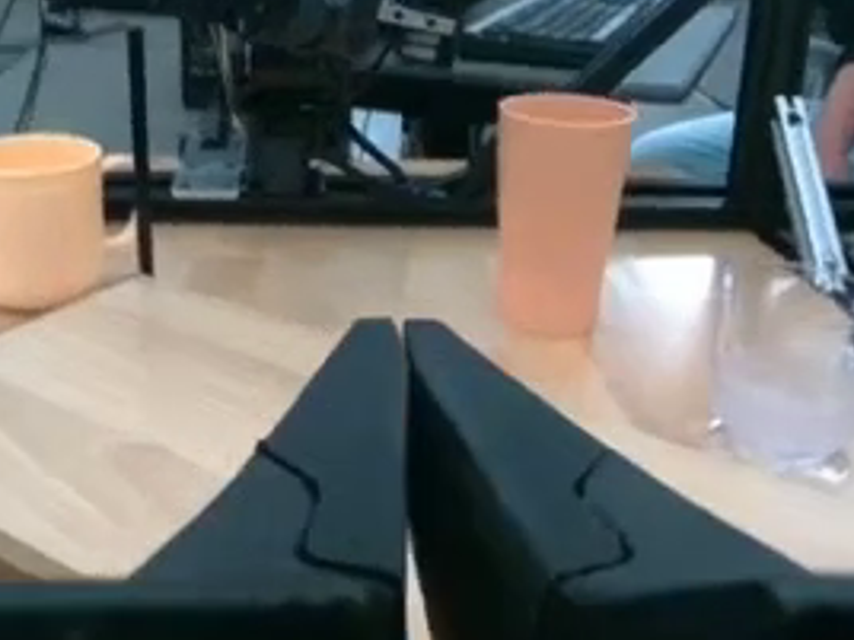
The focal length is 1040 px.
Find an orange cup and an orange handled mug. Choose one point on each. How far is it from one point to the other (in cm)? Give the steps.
Orange cup: pixel (565, 135), depth ≈ 55.9 cm
Orange handled mug: pixel (33, 237), depth ≈ 59.0 cm
Difference in the image plane ≈ 30.2 cm
Depth difference = 59.0 - 55.9 = 3.1 cm
Total distance = sqrt(difference in the image plane^2 + depth difference^2) = sqrt(30.2^2 + 3.1^2) = 30.4 cm
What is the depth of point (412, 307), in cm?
63.1
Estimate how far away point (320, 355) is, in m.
0.468
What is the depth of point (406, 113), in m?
1.078
